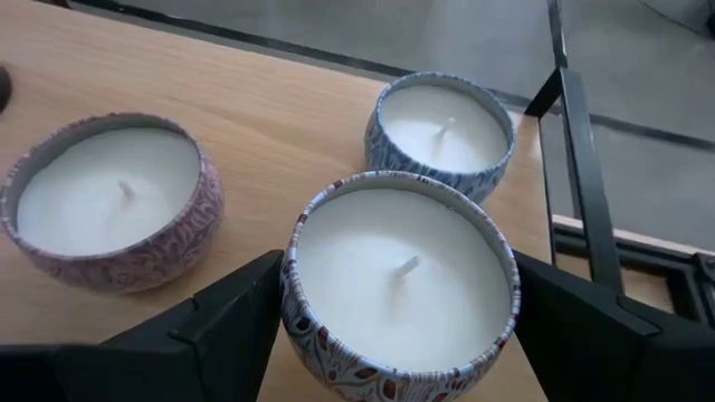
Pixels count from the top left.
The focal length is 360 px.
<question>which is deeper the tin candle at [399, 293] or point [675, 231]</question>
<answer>Point [675, 231].</answer>
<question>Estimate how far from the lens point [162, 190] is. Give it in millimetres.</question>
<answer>124 mm.</answer>
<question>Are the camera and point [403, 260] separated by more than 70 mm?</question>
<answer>Yes.</answer>
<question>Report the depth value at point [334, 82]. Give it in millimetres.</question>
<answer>207 mm.</answer>
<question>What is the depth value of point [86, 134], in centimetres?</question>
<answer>12.8 cm.</answer>
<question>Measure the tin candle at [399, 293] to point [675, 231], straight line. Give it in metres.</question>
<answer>1.845 m.</answer>
